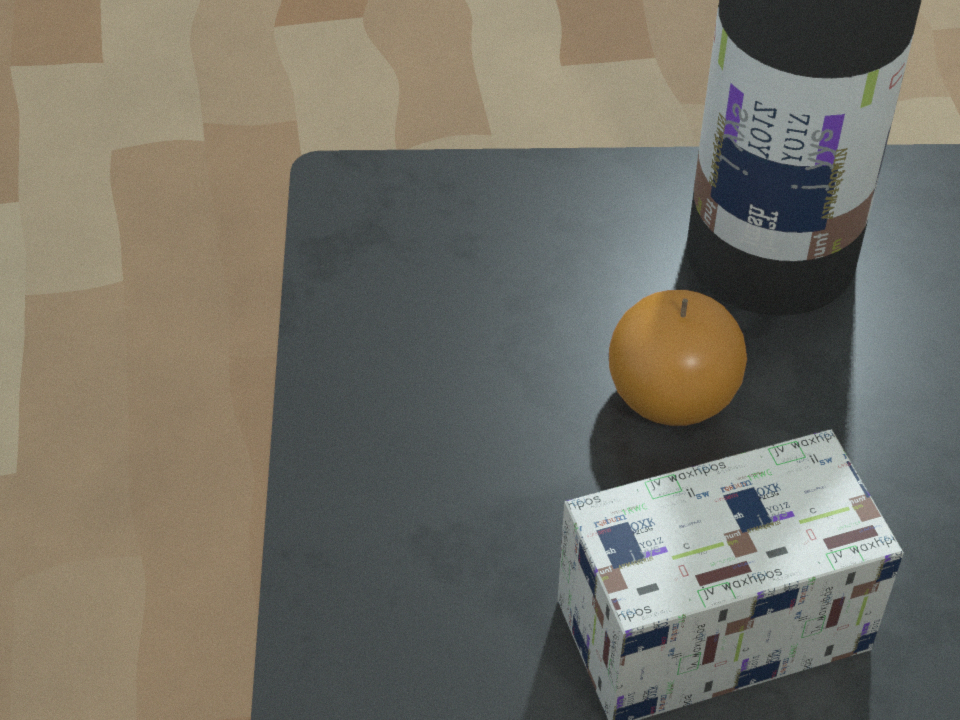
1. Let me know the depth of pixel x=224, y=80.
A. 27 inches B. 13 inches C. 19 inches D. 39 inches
D. 39 inches
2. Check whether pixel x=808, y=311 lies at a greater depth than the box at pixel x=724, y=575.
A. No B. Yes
B. Yes
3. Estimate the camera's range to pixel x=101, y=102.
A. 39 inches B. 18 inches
A. 39 inches
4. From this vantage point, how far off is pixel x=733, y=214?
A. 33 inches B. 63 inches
A. 33 inches
